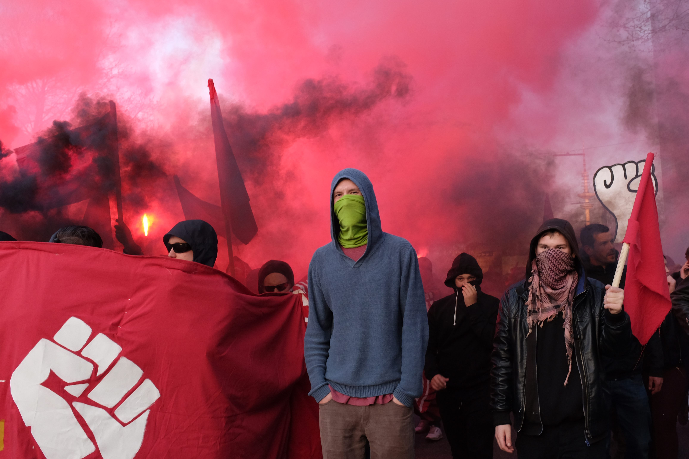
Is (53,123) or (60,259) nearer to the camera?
(60,259)

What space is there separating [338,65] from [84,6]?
3.30 metres

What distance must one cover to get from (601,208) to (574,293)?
4.43 meters

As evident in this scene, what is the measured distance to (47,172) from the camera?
6.50 m

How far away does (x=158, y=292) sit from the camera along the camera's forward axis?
7.54 ft

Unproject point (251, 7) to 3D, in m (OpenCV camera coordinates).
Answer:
(-1.19, -2.85, 6.53)

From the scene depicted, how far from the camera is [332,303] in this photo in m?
2.11

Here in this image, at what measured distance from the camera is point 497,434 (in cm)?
214

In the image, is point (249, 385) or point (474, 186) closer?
point (249, 385)

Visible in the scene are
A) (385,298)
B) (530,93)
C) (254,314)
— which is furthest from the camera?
(530,93)

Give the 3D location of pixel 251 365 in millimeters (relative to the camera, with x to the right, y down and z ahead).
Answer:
(-439, 640, 2389)

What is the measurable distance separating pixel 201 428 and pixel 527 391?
4.60ft

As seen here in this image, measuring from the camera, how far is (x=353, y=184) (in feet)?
6.98

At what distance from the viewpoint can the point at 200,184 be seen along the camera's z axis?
6.62m

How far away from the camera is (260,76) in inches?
258

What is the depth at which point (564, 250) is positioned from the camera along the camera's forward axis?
2199 millimetres

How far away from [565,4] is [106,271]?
6.20 metres

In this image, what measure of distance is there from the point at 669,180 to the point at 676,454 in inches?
142

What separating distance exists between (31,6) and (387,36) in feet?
14.8

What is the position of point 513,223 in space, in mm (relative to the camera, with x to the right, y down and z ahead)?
(2087, -73, 6285)

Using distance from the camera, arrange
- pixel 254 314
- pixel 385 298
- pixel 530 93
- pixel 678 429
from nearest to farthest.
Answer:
1. pixel 385 298
2. pixel 254 314
3. pixel 678 429
4. pixel 530 93

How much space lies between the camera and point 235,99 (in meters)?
6.56

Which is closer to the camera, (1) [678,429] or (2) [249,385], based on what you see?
(2) [249,385]
